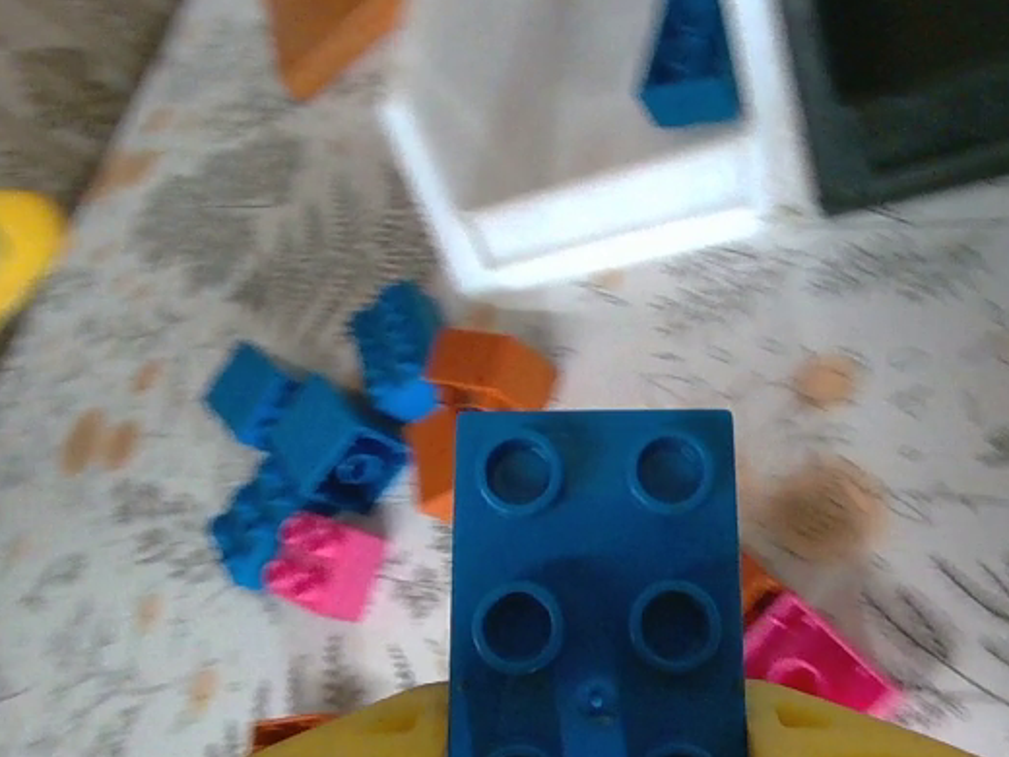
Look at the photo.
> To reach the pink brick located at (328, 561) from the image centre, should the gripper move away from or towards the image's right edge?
away from
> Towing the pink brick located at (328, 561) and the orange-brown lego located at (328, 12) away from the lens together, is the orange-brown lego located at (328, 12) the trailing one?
no
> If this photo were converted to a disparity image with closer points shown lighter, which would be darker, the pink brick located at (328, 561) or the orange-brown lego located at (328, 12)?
the orange-brown lego
